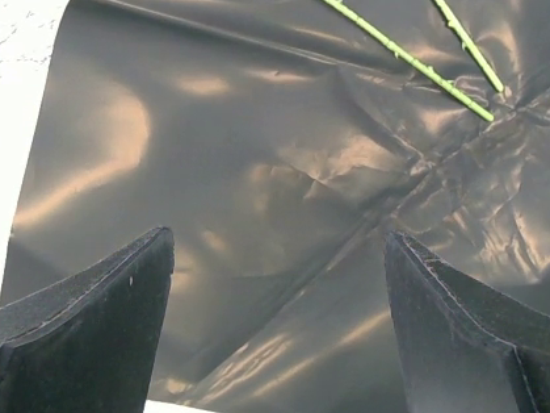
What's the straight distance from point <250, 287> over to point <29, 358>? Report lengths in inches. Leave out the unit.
11.6
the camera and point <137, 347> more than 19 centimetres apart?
nope
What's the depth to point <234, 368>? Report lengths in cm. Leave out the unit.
37.4
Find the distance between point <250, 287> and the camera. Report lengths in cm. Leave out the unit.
36.8
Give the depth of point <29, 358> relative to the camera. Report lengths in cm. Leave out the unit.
7.6
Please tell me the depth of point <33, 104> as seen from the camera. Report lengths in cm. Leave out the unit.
34.0
